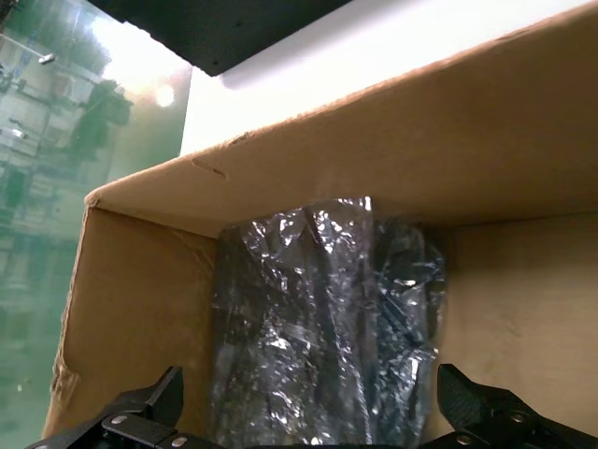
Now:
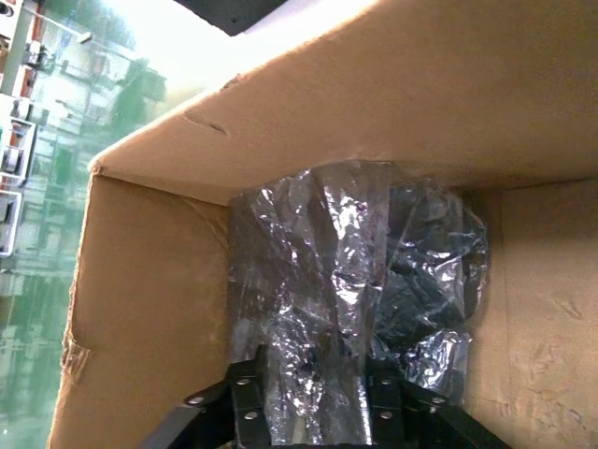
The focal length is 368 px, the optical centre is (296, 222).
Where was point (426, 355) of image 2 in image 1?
[395, 372]
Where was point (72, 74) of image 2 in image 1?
[30, 94]
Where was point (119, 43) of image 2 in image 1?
[83, 66]
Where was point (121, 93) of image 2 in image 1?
[84, 116]
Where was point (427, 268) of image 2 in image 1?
[395, 295]
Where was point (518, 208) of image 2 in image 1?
[469, 242]
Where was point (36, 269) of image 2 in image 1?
out of view
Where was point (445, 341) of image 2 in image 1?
[411, 359]
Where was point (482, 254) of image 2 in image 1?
[441, 282]
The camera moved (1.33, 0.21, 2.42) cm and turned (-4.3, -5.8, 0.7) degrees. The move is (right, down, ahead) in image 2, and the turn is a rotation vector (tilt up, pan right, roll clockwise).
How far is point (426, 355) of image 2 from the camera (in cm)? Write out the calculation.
In image 1: (395, 372)
Lens distortion: small
Corrected for the turn = (395, 372) rotated by (4.3, 5.8, -0.7) degrees = (435, 344)
Shift in y = 344 - 355 = -11 px
Pixels from centre = 344 - 222 = 122 px
Depth = (focal length × move down - pixels from centre × move ahead) / shift = (368 × 0.21 - 122 × 2.42) / (-11) = (77.28 - 295.24) / (-11) = -217.96 / (-11) = 19.8 cm
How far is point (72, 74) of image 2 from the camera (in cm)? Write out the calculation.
In image 1: (30, 94)
Lens distortion: small
Corrected for the turn = (30, 94) rotated by (4.3, 5.8, -0.7) degrees = (75, 75)
Shift in x = 75 - 72 = 3 px, too small to triangulate
Depth ≈ 438.0 cm
